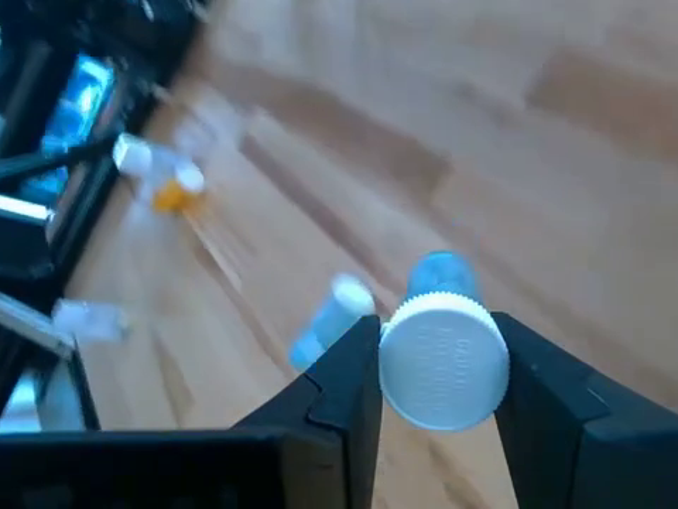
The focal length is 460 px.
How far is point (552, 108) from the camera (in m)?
0.242
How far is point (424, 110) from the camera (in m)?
0.295
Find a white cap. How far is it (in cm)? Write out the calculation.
Location: (442, 358)
Edge pixels: (444, 293), (444, 430)
Span in the image = 430 - 293 = 137 px
Physical span ~ 2.6 cm
Distance = focal length * physical span / span in the image = 460 * 2.6 / 137 = 8.7 cm
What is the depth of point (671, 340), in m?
0.187
